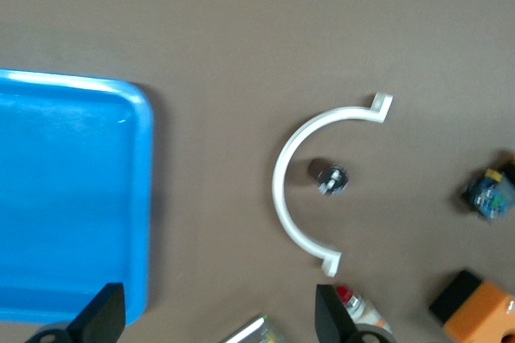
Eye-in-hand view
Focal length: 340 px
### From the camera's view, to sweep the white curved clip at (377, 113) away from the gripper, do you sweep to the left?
No.

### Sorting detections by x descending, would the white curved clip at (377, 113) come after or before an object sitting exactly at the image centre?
Before.

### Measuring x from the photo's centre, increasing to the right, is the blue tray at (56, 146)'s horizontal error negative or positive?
Negative.

